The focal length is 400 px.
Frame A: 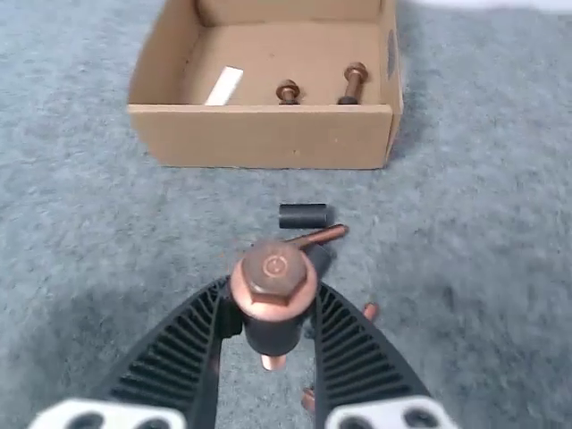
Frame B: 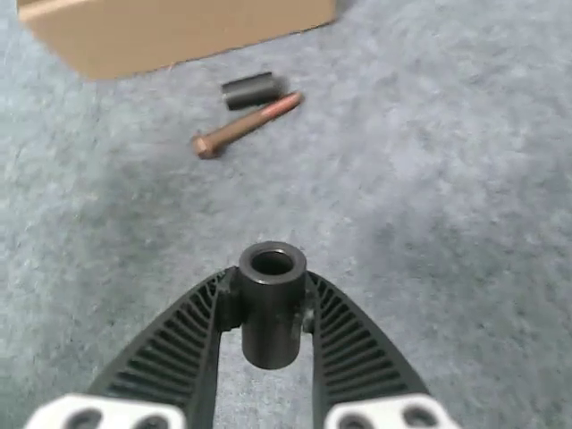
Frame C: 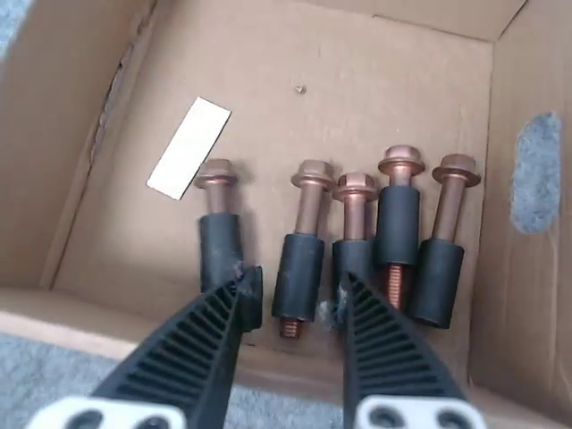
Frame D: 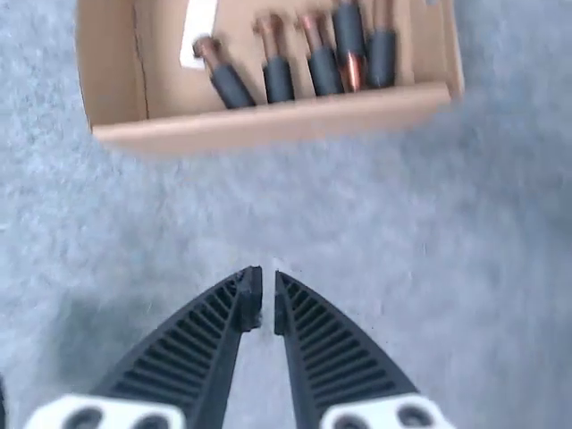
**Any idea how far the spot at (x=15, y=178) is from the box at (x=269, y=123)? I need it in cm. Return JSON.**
{"result_cm": 20.4}

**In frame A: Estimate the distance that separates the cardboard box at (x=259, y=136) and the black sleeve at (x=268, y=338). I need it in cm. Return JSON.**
{"result_cm": 20.0}

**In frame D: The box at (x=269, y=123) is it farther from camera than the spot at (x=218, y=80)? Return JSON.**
{"result": false}

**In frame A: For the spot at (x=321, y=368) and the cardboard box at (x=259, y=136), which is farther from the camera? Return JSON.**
{"result": "cardboard box at (x=259, y=136)"}

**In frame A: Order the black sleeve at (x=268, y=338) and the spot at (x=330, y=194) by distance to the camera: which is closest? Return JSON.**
{"result": "black sleeve at (x=268, y=338)"}

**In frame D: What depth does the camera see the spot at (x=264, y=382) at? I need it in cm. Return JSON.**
{"result_cm": 26.8}

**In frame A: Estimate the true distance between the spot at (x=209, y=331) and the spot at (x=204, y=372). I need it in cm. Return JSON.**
{"result_cm": 1.4}

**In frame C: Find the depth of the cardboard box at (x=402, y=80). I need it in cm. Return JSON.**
{"result_cm": 20.7}

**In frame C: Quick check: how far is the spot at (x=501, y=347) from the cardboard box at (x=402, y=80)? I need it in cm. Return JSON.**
{"result_cm": 13.2}

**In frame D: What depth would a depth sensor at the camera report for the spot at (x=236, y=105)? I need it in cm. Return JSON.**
{"result_cm": 26.2}

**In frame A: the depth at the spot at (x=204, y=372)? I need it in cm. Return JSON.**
{"result_cm": 8.8}

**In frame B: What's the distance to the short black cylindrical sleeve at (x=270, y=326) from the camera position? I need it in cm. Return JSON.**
{"result_cm": 11.9}

